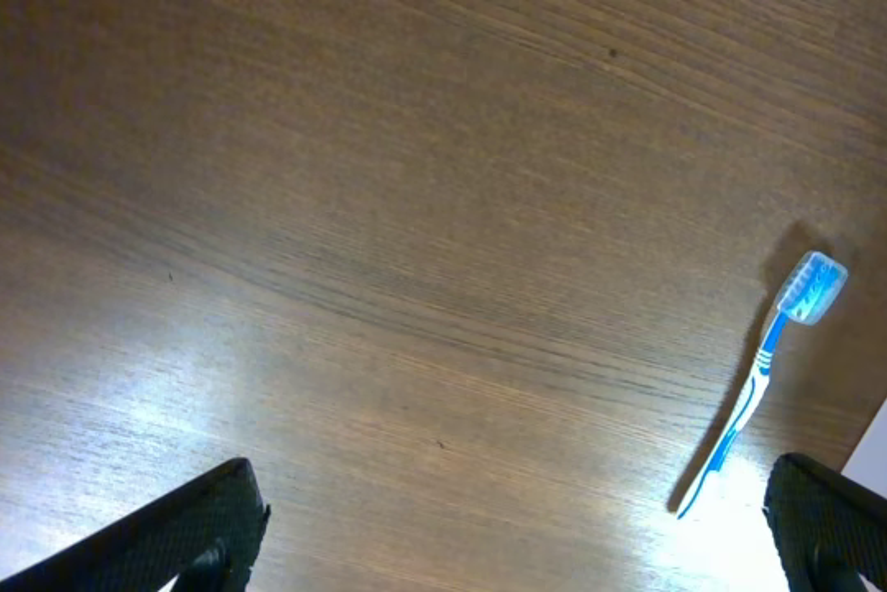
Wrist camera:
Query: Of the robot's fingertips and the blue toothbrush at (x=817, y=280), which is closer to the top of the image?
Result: the blue toothbrush at (x=817, y=280)
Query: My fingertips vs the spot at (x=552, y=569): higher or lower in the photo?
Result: higher
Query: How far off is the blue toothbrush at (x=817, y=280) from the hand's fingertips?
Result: around 24.2 cm
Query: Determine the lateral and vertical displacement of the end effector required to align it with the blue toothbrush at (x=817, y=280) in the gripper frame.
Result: right by 15.5 cm; down by 4.1 cm
